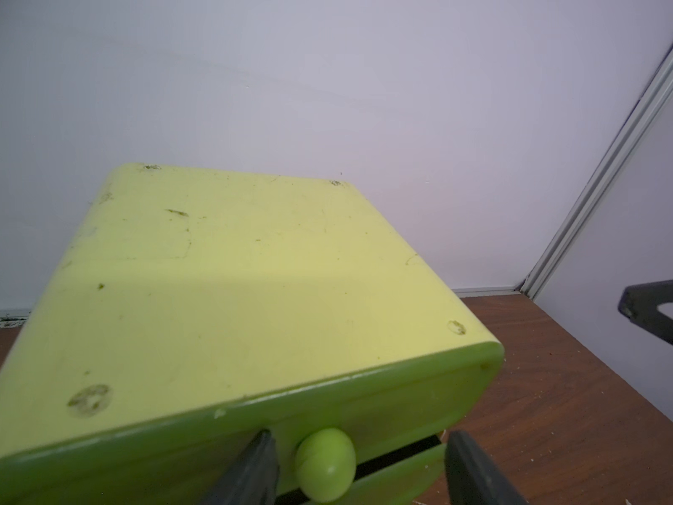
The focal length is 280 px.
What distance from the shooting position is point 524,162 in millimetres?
460

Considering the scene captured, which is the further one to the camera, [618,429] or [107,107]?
[618,429]

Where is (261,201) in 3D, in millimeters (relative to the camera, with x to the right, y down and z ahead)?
(-50, -31, 200)

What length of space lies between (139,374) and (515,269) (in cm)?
69.0

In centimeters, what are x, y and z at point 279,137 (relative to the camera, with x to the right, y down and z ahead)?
(-6.6, -12.6, 35.2)

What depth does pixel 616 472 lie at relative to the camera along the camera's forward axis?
317mm

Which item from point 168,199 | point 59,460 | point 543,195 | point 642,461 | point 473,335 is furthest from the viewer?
point 543,195

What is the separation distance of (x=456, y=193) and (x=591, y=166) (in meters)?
0.29

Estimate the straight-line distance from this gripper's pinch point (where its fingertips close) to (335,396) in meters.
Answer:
0.01

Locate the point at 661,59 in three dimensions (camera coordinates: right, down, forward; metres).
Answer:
(0.516, -0.288, 0.428)

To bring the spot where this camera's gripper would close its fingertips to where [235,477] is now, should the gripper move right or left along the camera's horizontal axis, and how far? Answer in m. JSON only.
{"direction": "left", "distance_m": 0.033}

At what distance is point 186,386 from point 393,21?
0.38m

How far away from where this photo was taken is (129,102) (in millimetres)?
304

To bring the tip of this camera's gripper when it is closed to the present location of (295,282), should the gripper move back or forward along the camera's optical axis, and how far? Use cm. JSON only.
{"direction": "forward", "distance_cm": 4.7}

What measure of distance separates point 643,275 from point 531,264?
0.593 ft

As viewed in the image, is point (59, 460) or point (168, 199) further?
point (168, 199)

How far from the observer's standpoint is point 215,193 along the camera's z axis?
0.647ft

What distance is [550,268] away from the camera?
1.974ft

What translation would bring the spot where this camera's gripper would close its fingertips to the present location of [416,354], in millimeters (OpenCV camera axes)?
(25, -17, 20)

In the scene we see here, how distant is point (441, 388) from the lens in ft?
0.39

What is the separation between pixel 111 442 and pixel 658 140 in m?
0.76

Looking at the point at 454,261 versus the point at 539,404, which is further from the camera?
the point at 454,261

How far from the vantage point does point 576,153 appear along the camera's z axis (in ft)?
1.58

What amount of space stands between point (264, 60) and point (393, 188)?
0.711 feet

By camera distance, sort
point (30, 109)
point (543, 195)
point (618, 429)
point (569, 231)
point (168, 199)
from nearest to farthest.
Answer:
point (168, 199), point (30, 109), point (618, 429), point (543, 195), point (569, 231)

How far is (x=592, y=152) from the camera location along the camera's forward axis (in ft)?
1.61

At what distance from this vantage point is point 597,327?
0.53m
